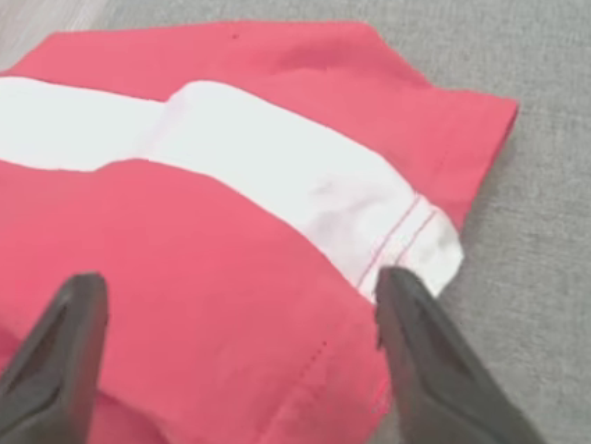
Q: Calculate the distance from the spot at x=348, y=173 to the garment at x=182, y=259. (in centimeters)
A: approx. 4.8 cm
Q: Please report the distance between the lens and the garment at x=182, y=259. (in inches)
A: approx. 5.8 in
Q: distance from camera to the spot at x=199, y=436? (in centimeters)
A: approx. 13.0 cm
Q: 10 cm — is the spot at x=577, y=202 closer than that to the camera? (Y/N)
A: N
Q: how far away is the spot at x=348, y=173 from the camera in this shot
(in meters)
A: approx. 0.169 m
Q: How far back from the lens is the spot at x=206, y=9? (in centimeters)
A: approx. 26.9 cm
